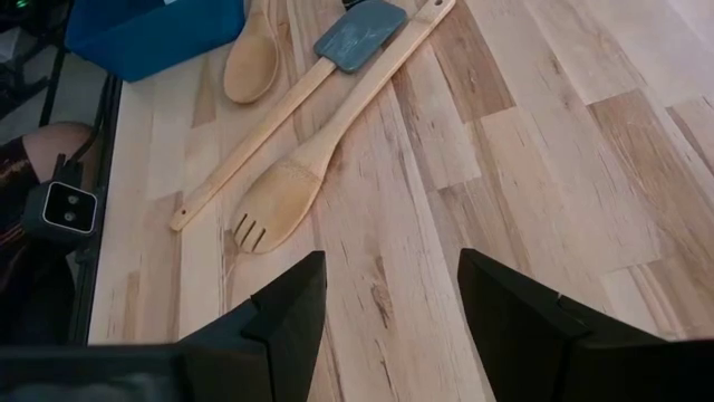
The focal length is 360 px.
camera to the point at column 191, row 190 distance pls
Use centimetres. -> Approximately 34.8 centimetres.
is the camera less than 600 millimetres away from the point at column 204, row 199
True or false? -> True.
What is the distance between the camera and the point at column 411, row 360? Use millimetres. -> Approximately 237 millimetres.
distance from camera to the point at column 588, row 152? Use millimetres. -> Approximately 255 millimetres.
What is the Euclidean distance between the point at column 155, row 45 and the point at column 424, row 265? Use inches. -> Approximately 14.8 inches.
